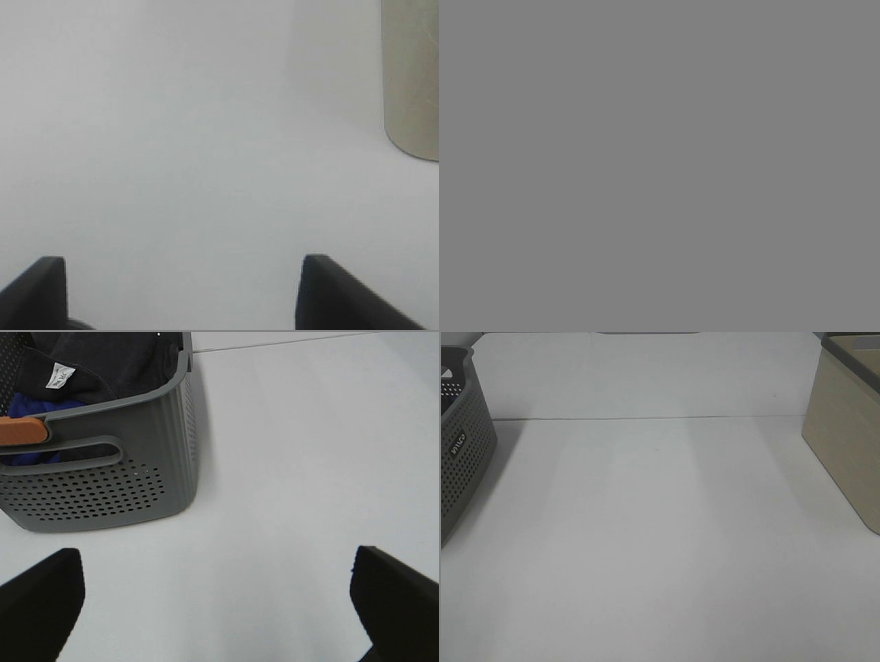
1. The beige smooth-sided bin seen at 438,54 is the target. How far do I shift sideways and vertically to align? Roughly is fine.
Right: 162 mm / up: 26 mm
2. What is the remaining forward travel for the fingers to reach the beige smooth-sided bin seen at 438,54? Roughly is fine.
205 mm
